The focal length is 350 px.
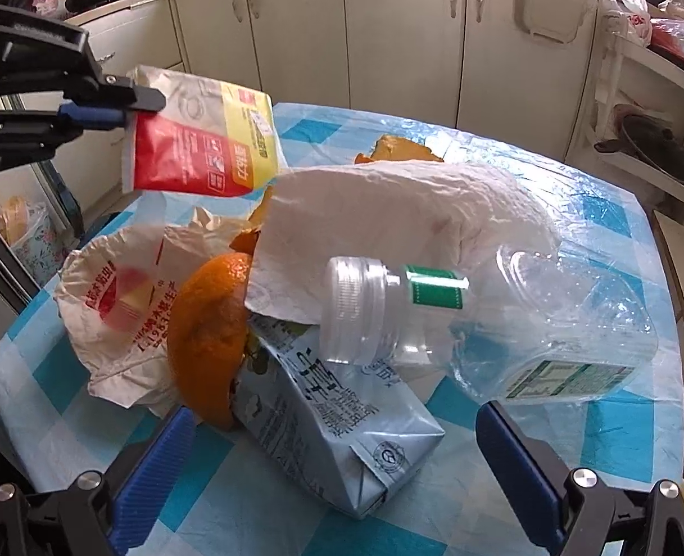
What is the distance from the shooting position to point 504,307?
0.120m

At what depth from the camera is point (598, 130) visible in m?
0.648

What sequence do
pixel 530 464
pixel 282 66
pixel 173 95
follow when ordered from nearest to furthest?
pixel 530 464
pixel 173 95
pixel 282 66

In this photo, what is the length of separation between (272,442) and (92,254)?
0.594 ft

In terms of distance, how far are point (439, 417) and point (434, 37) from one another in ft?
3.397

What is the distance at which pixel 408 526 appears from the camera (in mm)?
124

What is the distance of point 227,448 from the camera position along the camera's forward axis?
153 millimetres

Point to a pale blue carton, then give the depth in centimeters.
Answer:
[335, 441], 11.1 centimeters

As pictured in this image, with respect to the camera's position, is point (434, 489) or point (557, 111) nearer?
point (434, 489)

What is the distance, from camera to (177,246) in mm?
211

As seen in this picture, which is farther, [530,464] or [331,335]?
[331,335]

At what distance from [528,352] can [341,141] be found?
317 mm

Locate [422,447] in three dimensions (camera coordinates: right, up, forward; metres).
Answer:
(0.030, -0.062, 0.114)

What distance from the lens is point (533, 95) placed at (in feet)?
2.597

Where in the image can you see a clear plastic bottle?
(503,323)

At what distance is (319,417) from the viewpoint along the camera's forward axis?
0.120 metres

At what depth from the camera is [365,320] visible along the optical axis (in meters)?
0.121

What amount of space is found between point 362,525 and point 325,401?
0.064 meters

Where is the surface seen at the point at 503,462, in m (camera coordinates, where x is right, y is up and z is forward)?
(0.048, -0.053, 0.082)
